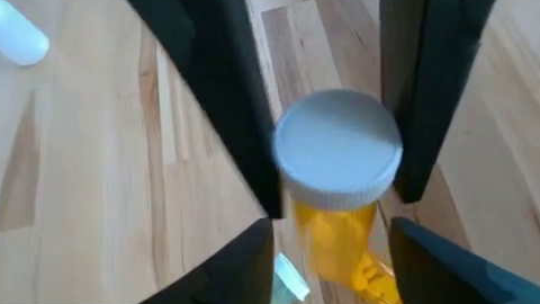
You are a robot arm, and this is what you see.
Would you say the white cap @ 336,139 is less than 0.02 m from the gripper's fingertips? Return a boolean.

False

